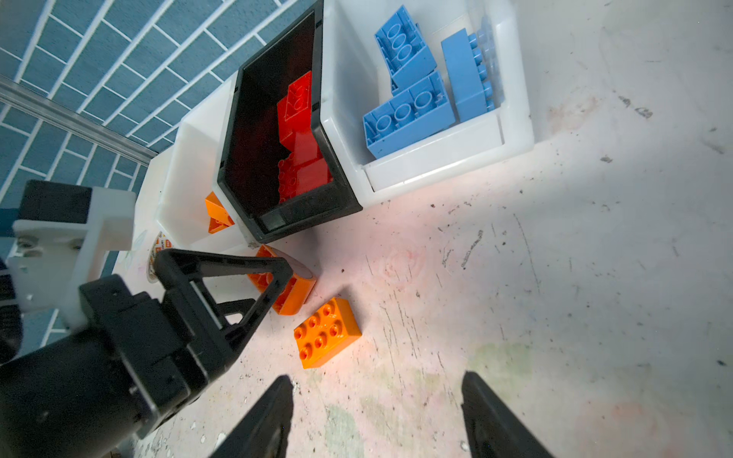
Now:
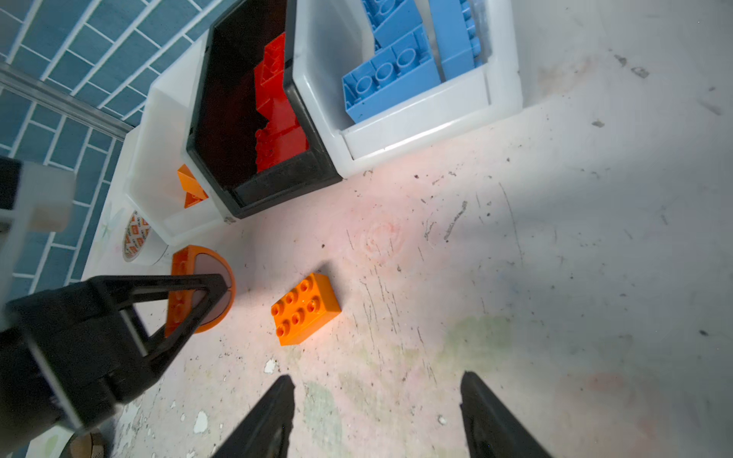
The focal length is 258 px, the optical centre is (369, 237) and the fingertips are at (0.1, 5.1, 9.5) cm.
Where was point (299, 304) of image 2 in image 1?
[321, 328]
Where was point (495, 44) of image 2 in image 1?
[506, 90]
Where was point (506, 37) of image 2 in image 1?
[517, 83]
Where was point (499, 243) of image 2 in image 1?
[515, 271]
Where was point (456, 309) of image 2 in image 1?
[475, 335]
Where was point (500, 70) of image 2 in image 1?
[512, 114]
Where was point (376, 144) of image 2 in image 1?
[396, 178]
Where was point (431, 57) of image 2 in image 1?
[447, 100]
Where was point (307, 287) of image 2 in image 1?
[330, 311]
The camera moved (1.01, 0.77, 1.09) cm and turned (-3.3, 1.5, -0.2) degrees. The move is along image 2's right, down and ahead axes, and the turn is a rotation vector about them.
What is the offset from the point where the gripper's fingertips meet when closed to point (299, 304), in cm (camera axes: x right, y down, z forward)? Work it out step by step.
Match in image 1: (321, 328)
Lens distortion: small
With the camera's turn undone = (321, 328) rotated by (3.3, -1.5, 0.2) degrees = (315, 312)
Disparity in x = 315 − 299 = 16 px
Pixels from centre = 315 − 369 = -54 px
Depth = (focal length × move right − pixels from centre × move ahead) ÷ disparity = (258 × 1.01 − (-54) × 1.09) ÷ 16 = (260.58 − (-58.86)) ÷ 16 = 319.44 ÷ 16 = 20.0 cm
Right of the camera ≈ -5.4 cm
Down from the camera ≈ 4.9 cm
Offset = (right, down, depth) − fingertips = (-5.4, 4.9, 20.0) − (0.1, 5.1, 9.5) = (-5.5, -0.2, 10.5) cm
If I closed now, would that point be between the fingertips? no
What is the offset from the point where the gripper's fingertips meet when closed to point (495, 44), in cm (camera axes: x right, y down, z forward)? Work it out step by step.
Match in image 1: (506, 90)
Lens distortion: small
With the camera's turn undone = (506, 90) rotated by (3.3, -1.5, 0.2) degrees = (503, 72)
Disparity in y = 72 − 44 = 28 px
Pixels from centre = 72 − 237 = -165 px
Depth = (focal length × move down − pixels from centre × move ahead) ÷ disparity = (258 × 0.77 − (-165) × 1.09) ÷ 28 = (198.66 − (-179.85)) ÷ 28 = 378.51 ÷ 28 = 13.5 cm
Right of the camera ≈ 6.6 cm
Down from the camera ≈ -9.4 cm
Offset = (right, down, depth) − fingertips = (6.6, -9.4, 13.5) − (0.1, 5.1, 9.5) = (6.5, -14.5, 4.0) cm
If I closed now, would that point be between the fingertips? no
